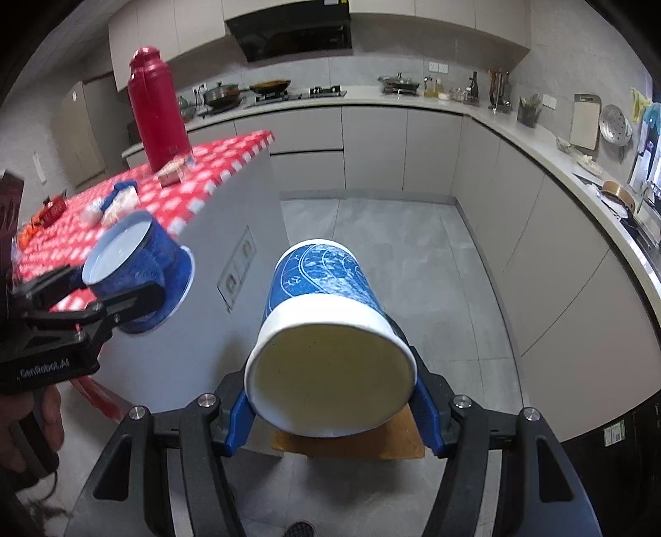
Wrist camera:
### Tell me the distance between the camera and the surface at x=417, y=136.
Around 144 centimeters.

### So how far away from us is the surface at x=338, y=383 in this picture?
9 centimeters.

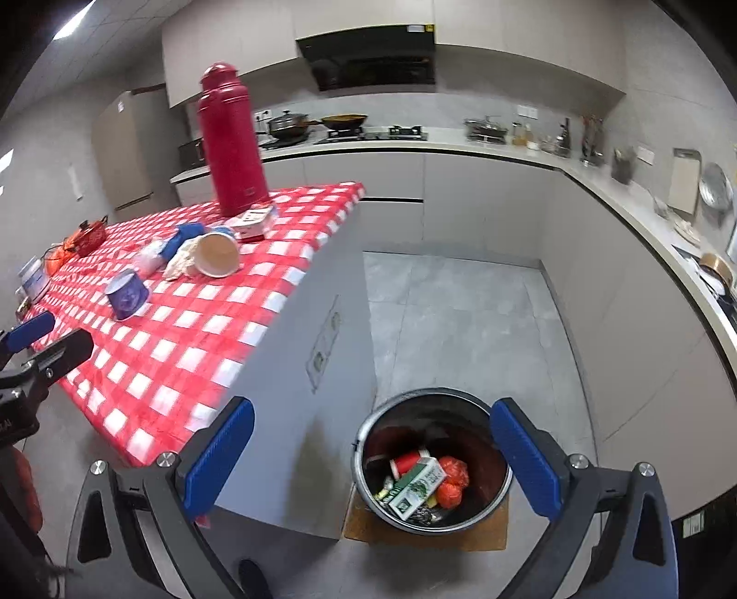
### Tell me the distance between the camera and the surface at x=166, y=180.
Around 183 centimeters.

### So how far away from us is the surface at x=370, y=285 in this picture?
175 centimeters.

